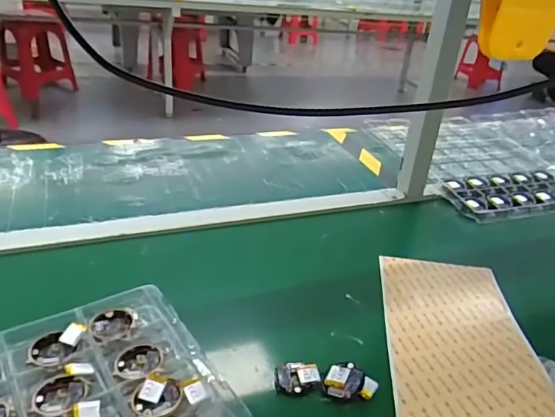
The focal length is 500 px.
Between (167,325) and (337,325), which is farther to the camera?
(337,325)

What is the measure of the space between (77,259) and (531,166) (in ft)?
2.986

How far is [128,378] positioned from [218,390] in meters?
0.087

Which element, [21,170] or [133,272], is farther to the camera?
[21,170]

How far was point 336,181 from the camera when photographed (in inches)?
36.90

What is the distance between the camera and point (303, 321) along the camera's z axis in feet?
2.013

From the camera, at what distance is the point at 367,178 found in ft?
3.122

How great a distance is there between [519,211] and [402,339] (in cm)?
43.2

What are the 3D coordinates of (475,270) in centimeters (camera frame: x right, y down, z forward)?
(29.3, 9.2, 71.2)

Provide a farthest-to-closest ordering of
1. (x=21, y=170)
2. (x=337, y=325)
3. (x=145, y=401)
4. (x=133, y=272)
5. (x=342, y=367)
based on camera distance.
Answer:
(x=21, y=170), (x=133, y=272), (x=337, y=325), (x=342, y=367), (x=145, y=401)

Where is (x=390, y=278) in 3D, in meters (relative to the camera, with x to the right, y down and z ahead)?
(0.157, 0.098, 0.681)

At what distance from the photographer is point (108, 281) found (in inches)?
26.49

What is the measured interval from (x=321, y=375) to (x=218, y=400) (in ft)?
0.398

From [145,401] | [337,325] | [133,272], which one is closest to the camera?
[145,401]

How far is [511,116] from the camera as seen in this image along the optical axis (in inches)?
52.53

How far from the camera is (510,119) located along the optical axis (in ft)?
4.276

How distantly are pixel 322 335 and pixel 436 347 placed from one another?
13.4 centimetres

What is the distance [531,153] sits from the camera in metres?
1.113

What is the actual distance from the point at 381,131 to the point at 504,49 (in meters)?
0.861

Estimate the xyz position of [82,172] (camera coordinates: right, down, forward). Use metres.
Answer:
(-0.327, -0.060, 0.881)

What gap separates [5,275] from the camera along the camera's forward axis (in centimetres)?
65.9

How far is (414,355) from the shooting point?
55.6cm

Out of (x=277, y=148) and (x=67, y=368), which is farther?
(x=277, y=148)
